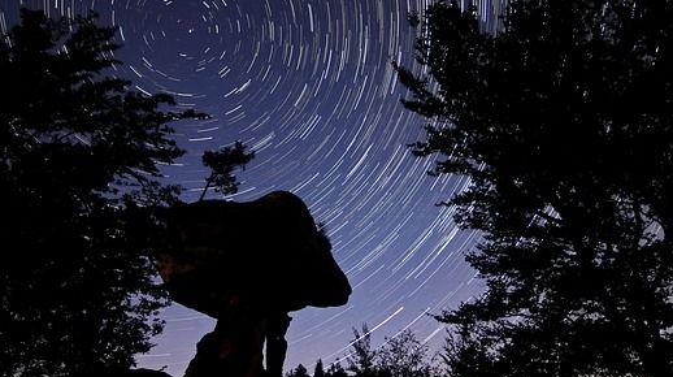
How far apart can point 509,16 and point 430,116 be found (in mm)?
2950

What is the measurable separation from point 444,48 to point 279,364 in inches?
418

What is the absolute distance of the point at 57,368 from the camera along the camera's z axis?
40.1 feet

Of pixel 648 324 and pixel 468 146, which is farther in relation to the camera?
pixel 468 146

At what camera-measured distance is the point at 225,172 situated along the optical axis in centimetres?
1506

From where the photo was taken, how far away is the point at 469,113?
917 centimetres

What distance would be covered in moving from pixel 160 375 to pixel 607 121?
10808mm

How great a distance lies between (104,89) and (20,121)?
6.40 ft

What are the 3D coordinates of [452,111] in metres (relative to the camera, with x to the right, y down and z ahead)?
(3.04, -2.01, 9.59)

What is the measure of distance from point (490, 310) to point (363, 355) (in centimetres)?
2395

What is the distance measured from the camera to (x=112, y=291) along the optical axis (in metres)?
9.75

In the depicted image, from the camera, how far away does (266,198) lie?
12547 mm

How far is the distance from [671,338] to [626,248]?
5.14ft

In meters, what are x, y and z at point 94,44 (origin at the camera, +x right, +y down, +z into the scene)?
(-6.60, -3.94, 10.91)

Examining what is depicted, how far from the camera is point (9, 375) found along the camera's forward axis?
1061 centimetres

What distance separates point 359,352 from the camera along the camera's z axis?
98.2ft

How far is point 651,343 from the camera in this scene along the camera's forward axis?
19.6ft

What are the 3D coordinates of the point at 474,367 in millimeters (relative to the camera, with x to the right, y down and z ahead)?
(2868, 3678, 7552)

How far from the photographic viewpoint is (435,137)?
9.78m
